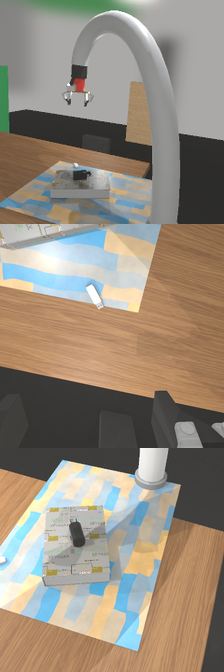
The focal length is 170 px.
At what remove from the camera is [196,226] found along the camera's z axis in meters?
0.295

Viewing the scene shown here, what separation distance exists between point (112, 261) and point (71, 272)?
7.9 centimetres

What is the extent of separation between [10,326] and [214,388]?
49.1cm

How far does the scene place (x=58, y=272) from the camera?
0.311m

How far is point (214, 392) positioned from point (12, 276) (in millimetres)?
519

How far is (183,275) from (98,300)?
0.169m

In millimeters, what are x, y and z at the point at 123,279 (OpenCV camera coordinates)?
(21, -106, 320)

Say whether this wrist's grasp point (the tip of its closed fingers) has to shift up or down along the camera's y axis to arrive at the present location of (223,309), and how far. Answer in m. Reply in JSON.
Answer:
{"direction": "up", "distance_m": 0.091}

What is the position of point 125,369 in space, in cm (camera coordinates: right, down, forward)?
(3.1, 7.7, 39.2)

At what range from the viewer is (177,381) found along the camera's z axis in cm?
41.0

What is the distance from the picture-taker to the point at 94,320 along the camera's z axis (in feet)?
1.140

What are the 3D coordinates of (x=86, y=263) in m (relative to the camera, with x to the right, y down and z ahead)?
(-0.047, -0.133, 0.307)

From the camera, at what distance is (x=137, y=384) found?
0.409m

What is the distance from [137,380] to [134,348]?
8.4 cm

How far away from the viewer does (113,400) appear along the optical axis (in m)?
1.524

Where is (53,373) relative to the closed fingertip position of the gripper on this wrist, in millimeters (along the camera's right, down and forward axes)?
(-123, 48, 302)

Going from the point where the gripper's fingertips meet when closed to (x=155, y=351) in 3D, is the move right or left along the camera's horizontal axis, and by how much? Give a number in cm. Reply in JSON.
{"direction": "right", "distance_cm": 10.9}

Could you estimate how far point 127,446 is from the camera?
128.3 centimetres

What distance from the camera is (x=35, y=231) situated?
25.7cm

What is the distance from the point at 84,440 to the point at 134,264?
1.828 meters

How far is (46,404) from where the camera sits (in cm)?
151.0
